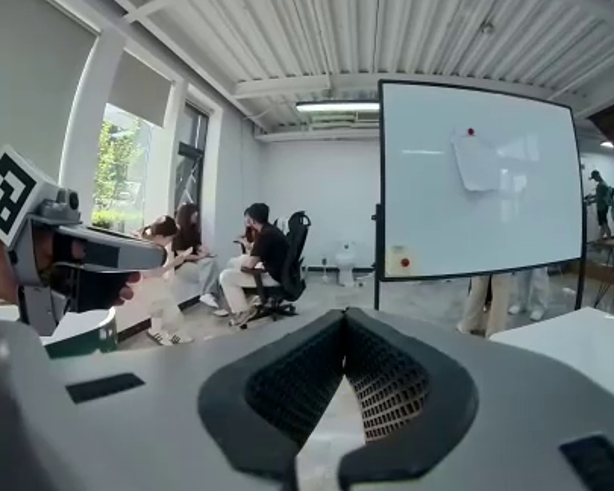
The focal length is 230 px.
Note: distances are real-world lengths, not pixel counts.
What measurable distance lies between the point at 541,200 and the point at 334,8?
221.3 cm

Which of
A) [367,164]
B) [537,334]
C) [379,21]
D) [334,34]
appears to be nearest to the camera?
[537,334]

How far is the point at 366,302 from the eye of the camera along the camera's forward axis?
2.92 m

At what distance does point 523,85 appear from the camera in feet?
5.89

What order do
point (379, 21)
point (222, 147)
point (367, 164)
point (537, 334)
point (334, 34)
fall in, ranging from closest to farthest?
point (537, 334) < point (379, 21) < point (334, 34) < point (222, 147) < point (367, 164)

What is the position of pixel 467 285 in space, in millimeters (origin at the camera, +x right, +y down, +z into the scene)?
(2345, 700, 2956)

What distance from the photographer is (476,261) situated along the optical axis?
87.2cm

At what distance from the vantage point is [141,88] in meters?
1.72

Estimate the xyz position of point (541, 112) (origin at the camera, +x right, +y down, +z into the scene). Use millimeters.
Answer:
(1253, -654, 698)

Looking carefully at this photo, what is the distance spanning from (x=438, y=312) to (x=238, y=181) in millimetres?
3385

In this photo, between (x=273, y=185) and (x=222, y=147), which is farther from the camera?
(x=273, y=185)

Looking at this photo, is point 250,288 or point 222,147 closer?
point 250,288

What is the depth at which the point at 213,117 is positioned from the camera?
292.4 cm

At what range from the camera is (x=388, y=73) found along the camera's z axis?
2241 millimetres

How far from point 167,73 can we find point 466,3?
3.07 m

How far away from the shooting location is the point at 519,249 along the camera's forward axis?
2.732ft

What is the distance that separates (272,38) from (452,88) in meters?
2.06

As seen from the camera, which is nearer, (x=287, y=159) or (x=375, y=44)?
(x=375, y=44)

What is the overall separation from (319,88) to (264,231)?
1936 mm

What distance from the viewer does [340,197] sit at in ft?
13.32

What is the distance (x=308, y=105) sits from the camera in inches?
106.96

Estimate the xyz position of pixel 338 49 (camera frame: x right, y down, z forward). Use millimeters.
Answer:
(283, -2126, 1910)

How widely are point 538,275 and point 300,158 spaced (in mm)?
4033
